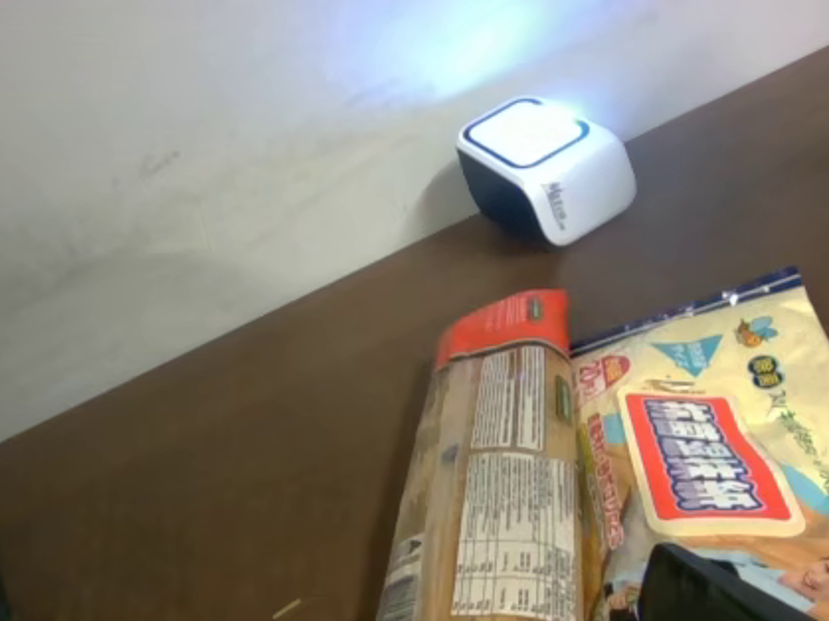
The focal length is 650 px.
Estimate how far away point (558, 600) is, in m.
0.220
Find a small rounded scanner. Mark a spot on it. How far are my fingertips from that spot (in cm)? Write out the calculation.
Where the fingertips would meet: pixel (323, 584), depth ≈ 9.5 cm
Small rounded scanner: pixel (545, 161), depth ≈ 47.9 cm
Ahead = object depth − fingertip depth = 47.9 − 9.5 = 38.4 cm
Right of the fingertips ≈ 16.2 cm
Down from the fingertips ≈ -18.0 cm
Straight-line distance = √(ahead² + right² + down²) = √(38.4² + 16.2² + (-18.0)²) = 45.4 cm
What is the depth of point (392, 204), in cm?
58.9
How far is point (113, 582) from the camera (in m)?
0.386
